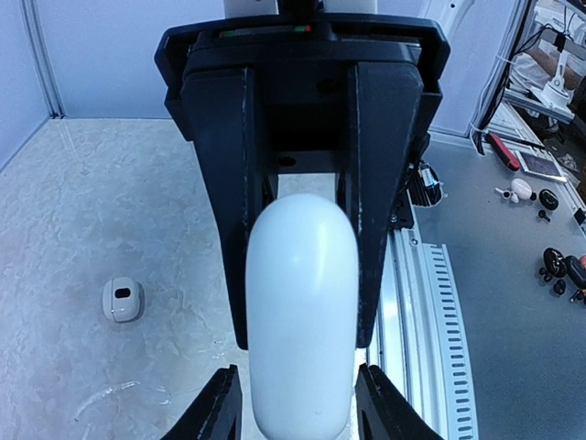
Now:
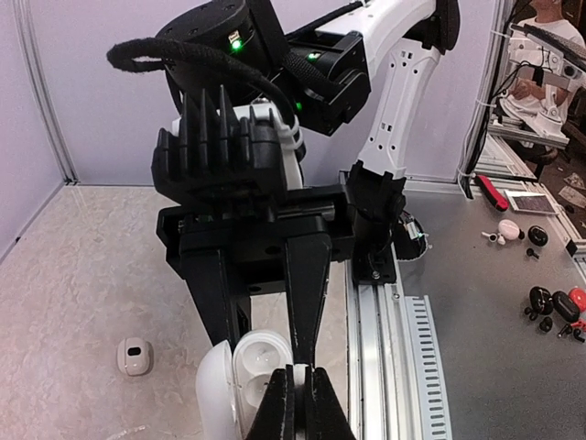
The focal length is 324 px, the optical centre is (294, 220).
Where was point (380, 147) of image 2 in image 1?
hidden
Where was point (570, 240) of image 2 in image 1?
[579, 209]
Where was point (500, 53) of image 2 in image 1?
[527, 10]
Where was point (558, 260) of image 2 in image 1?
[568, 226]
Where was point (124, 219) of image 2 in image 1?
[114, 151]
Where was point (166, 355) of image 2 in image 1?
[159, 298]
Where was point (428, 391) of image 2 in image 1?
[449, 346]
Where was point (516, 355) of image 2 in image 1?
[533, 315]
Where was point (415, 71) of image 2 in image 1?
[452, 6]
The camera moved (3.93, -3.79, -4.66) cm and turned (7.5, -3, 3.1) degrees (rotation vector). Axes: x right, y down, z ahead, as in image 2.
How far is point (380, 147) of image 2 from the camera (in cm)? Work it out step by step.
Same point in image 1: hidden, so can't triangulate
Depth ≈ 42.1 cm
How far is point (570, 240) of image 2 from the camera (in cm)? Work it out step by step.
Same point in image 1: (579, 209)
Lens distortion: too large to triangulate
Depth ≈ 52.3 cm
